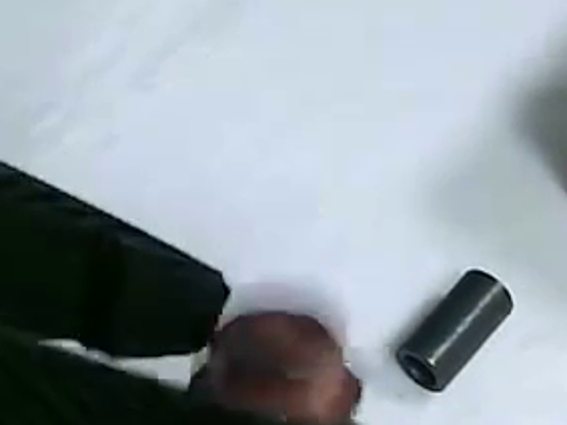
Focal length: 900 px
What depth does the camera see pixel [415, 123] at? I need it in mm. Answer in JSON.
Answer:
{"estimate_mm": 320}
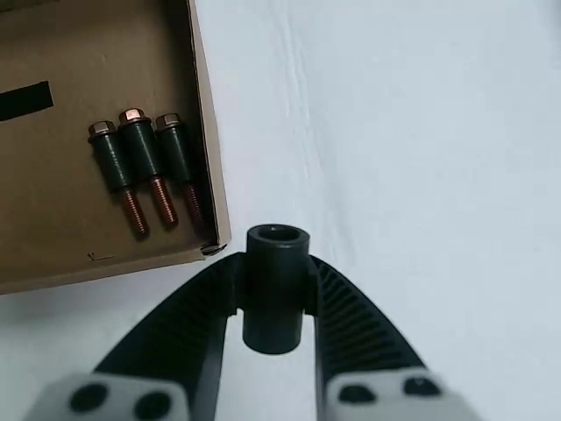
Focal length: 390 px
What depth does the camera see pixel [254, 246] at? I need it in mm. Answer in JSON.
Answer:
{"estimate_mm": 128}
